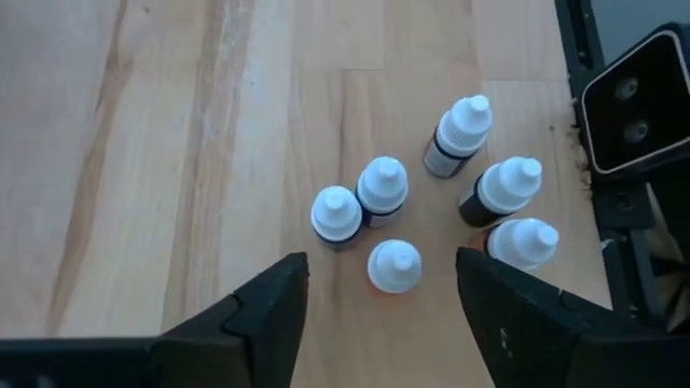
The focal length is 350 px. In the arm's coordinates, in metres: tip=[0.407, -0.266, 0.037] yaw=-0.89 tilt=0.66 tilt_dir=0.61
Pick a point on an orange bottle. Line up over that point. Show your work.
Orange bottle: pixel (396, 265)
Going straight down, the gripper lands at: (380, 258)
Offset right in the image ≈ 0.005 m
Offset up in the image ≈ -0.002 m
Image right, in the arm's axes = (cos(yaw), sin(yaw)) = (cos(-0.89), sin(-0.89)) = (0.629, -0.777)
Image up, in the arm's axes = (-sin(yaw), cos(yaw)) = (0.777, 0.629)
Move = offset right × image right + offset up × image up = 0.005 × (0.629, -0.777) + (-0.002) × (0.777, 0.629) = (0.002, -0.005) m
New position = tip + move = (0.407, -0.266) + (0.002, -0.005) = (0.409, -0.271) m
Length of the move = √(0.002² + (-0.005)²) = 0.005 m
Lined up before the move (within 0.02 m)? 0.005 < 0.02, so yes
